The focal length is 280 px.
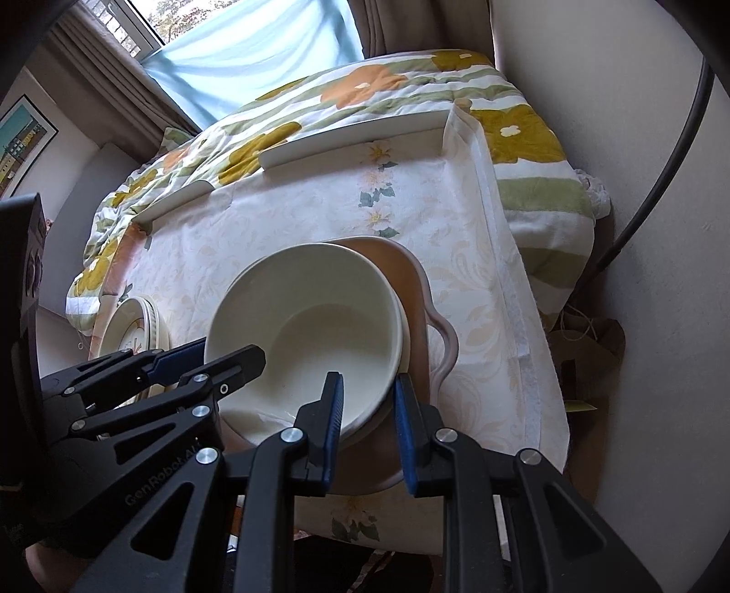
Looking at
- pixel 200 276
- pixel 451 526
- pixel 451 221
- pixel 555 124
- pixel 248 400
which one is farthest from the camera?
pixel 555 124

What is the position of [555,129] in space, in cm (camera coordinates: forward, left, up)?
(52.4, -53.2, 51.1)

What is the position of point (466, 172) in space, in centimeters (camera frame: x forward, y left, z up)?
(20.9, -8.6, 11.9)

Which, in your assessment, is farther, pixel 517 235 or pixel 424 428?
pixel 517 235

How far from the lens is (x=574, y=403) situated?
1.837 ft

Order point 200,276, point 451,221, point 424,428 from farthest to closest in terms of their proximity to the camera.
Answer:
point 200,276, point 451,221, point 424,428

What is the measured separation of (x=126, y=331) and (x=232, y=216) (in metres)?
0.234

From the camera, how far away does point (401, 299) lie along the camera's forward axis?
141 millimetres

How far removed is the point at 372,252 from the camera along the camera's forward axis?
15.7cm

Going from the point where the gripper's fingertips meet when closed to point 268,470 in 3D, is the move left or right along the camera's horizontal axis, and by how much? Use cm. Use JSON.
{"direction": "left", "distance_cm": 2.6}

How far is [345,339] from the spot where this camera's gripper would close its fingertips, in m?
0.037

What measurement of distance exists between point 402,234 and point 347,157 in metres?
0.131

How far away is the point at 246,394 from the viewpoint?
0.140 metres

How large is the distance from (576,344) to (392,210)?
0.559 meters

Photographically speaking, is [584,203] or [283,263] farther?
[584,203]

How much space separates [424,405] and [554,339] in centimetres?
60.0

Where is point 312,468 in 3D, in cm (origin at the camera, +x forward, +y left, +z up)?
(6.7, 1.4, -4.3)

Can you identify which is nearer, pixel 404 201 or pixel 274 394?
pixel 274 394

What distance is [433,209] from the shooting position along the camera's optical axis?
226mm

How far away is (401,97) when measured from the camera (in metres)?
0.585

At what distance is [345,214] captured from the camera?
25.3cm

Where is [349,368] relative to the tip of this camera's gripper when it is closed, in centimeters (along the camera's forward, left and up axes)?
(2.1, 1.0, 0.5)

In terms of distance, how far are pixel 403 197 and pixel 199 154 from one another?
3.307 feet

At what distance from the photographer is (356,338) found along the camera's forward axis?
155 mm

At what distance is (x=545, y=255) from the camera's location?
39.9 centimetres

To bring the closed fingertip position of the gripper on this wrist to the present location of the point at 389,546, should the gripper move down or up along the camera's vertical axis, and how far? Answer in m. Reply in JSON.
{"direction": "down", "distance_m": 0.121}

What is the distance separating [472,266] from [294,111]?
0.859 metres
